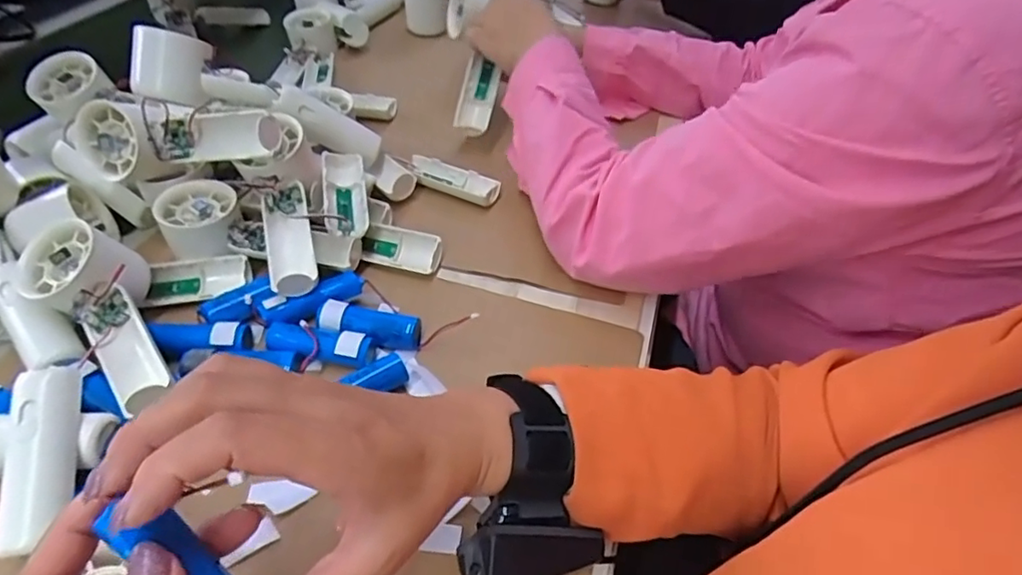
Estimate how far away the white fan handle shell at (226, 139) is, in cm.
44.2
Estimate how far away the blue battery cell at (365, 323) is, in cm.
42.8
